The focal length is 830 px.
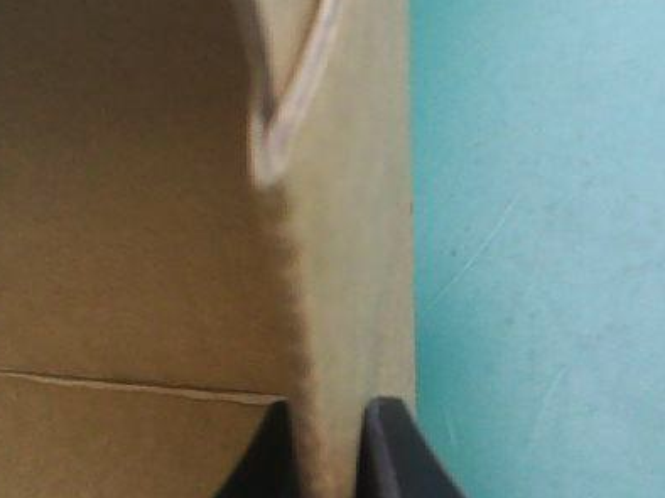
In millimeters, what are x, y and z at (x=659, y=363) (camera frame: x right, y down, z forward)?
(90, 32, 233)

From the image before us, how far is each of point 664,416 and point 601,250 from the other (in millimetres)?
50

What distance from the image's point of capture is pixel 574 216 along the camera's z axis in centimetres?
25.3

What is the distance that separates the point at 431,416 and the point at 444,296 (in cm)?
3.6

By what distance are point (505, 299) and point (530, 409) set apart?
0.033 metres

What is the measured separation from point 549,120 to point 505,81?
0.066ft

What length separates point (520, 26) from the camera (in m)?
0.280

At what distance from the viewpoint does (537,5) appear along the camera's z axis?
0.923 feet

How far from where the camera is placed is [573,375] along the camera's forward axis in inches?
9.33

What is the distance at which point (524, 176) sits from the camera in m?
0.260

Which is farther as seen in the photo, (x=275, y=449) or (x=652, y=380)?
(x=652, y=380)

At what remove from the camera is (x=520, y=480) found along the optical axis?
231mm

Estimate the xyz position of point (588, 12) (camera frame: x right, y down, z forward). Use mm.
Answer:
(84, -78, 276)

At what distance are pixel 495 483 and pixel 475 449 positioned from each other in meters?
0.010

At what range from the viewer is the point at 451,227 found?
260 mm

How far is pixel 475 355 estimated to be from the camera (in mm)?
244

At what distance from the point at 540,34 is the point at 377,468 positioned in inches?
8.40

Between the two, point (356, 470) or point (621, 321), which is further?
point (621, 321)

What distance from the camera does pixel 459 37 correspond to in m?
0.283

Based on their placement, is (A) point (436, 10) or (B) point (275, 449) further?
(A) point (436, 10)

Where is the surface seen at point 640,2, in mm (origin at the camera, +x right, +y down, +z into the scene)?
(100, -80, 274)
